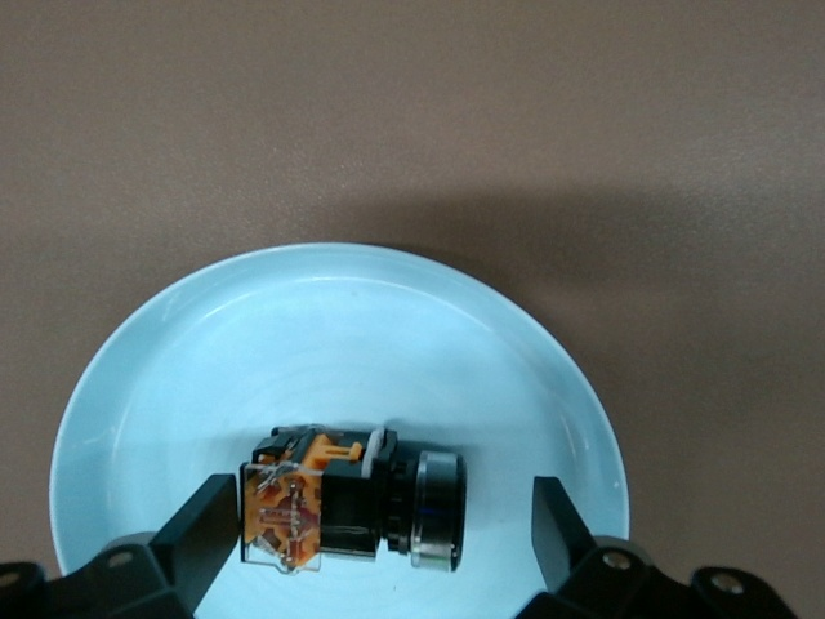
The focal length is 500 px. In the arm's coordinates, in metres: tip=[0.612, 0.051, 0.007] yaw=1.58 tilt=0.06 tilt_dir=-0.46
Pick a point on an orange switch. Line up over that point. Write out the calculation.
Orange switch: pixel (352, 502)
Going straight down, the gripper lands at: (385, 503)
Error right in the image ~ -0.007 m
Error up in the image ~ 0.011 m
Image right, in the arm's axes = (cos(yaw), sin(yaw)) = (cos(1.58), sin(1.58)) = (-0.009, 1.000)
Image up, in the arm's axes = (-sin(yaw), cos(yaw)) = (-1.000, -0.009)
Move = error right * image right + error up * image up = -0.007 * (-0.009, 1.000) + 0.011 * (-1.000, -0.009) = (-0.011, -0.007) m
Target = tip + move = (0.612, 0.051) + (-0.011, -0.007) = (0.601, 0.044) m
Length of the move = sqrt((-0.011)**2 + (-0.007)**2) = 0.013 m
Already lined up (within 0.02 m)? 0.013 < 0.02, so yes
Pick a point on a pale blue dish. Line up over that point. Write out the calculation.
Pale blue dish: pixel (155, 374)
Going straight down, the gripper lands at: (385, 503)
Error right in the image ~ -0.074 m
Error up in the image ~ 0.044 m
Image right, in the arm's axes = (cos(yaw), sin(yaw)) = (cos(1.58), sin(1.58)) = (-0.009, 1.000)
Image up, in the arm's axes = (-sin(yaw), cos(yaw)) = (-1.000, -0.009)
Move = error right * image right + error up * image up = -0.074 * (-0.009, 1.000) + 0.044 * (-1.000, -0.009) = (-0.043, -0.074) m
Target = tip + move = (0.612, 0.051) + (-0.043, -0.074) = (0.569, -0.023) m
Length of the move = sqrt((-0.043)**2 + (-0.074)**2) = 0.086 m
Already lined up (within 0.02 m)? 0.086 >= 0.02, so no
